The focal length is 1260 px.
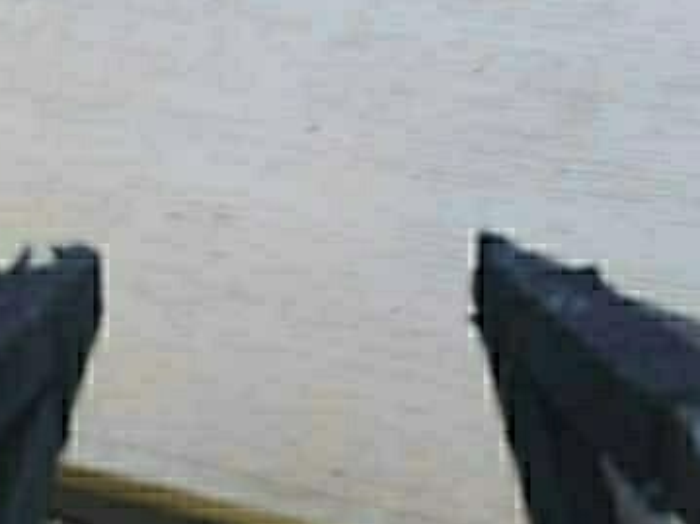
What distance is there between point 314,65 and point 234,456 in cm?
19.6

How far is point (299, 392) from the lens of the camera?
0.533m

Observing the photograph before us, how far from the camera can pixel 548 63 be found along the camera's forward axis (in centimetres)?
54.7

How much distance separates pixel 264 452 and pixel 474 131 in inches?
6.58

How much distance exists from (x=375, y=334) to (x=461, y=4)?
0.557ft

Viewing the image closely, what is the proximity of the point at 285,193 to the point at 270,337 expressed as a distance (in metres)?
0.069

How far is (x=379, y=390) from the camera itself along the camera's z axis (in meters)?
0.523

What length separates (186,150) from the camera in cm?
59.3

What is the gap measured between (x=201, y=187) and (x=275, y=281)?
0.211 ft

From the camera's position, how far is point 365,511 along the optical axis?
0.494m

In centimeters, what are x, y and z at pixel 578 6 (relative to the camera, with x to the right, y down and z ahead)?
(10.1, -11.4, 55.9)

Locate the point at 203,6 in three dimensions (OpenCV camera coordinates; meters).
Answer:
(-0.074, -0.130, 0.639)

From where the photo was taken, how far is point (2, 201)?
1.983ft

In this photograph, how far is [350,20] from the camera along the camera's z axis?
61.8cm

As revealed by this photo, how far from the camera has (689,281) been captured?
0.502 meters

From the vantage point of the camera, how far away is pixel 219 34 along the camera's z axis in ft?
2.064

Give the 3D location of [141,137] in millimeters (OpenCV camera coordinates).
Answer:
(-100, -60, 603)

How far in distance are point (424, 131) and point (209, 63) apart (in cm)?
12.1
